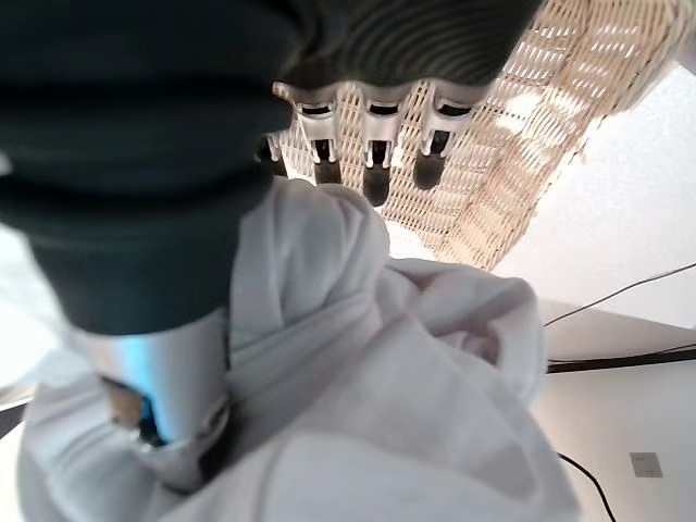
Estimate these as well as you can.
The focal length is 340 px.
[INFO] the spot at pixel (488, 417) depth estimate: 3 inches.
[INFO] the spot at pixel (434, 145) minus the spot at pixel (458, 26) depth: 3 inches.
[INFO] deeper object, the spot at pixel (626, 289) vs the spot at pixel (63, 314): The spot at pixel (626, 289).
[INFO] depth of the spot at pixel (655, 168): 24 inches.
[INFO] the spot at pixel (549, 123) z distance from camera: 12 inches.
[INFO] the spot at pixel (434, 145) distance from the spot at pixel (655, 168): 29 inches.
[INFO] point-to-point distance the spot at pixel (63, 314)–the spot at pixel (626, 289): 46 inches.
